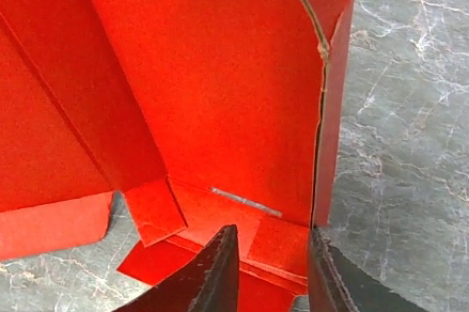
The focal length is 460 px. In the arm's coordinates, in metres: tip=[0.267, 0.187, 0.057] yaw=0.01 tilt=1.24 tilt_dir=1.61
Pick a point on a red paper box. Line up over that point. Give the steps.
Red paper box: pixel (123, 51)
Spot straight below the gripper: (283, 258)
Gap right in the picture ≈ -0.043 m
Gap up in the picture ≈ 0.051 m
Picture right, in the arm's axes = (cos(yaw), sin(yaw)) = (cos(0.01), sin(0.01)) = (1.000, 0.010)
Picture up, in the arm's axes = (-sin(yaw), cos(yaw)) = (-0.010, 1.000)
Move = gap right × picture right + gap up × picture up = -0.043 × (1.000, 0.010) + 0.051 × (-0.010, 1.000) = (-0.044, 0.051) m
Goal = tip + move = (0.267, 0.187) + (-0.044, 0.051) = (0.223, 0.238) m
Distance to move = √((-0.044)² + 0.051²) = 0.067 m
Lined up to begin with (within 0.02 m)? 0.067 ≥ 0.02, so no
